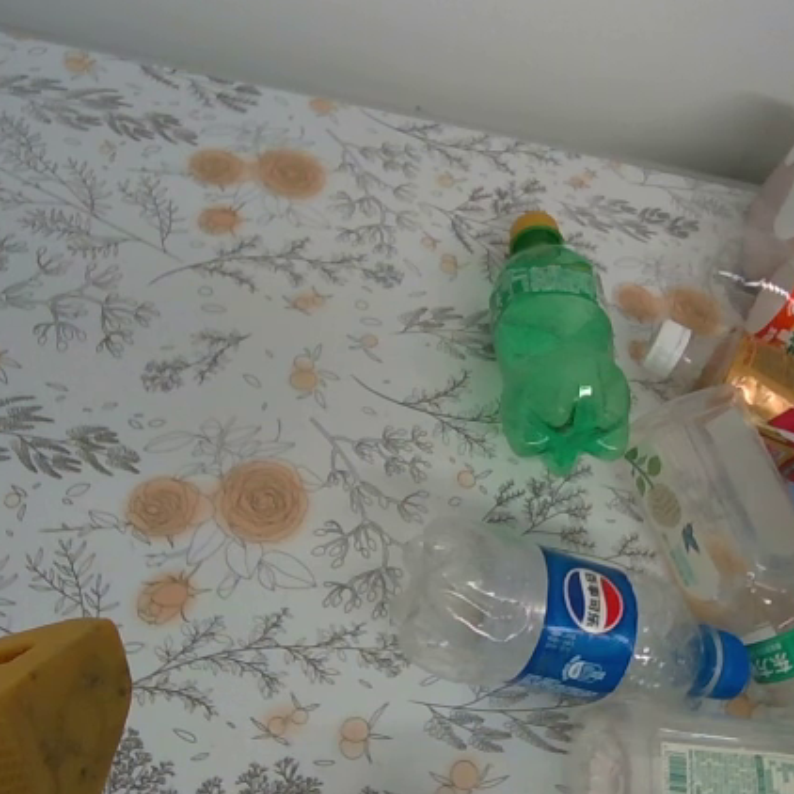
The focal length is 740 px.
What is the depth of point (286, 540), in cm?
32.4
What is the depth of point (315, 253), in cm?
40.9
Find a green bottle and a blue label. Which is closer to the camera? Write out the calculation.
Green bottle: at (565, 405), depth ≈ 33.2 cm
Blue label: at (586, 648), depth ≈ 28.2 cm
Comparison: 28.2 < 33.2
Closer to the camera: blue label
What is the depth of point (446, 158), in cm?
48.0
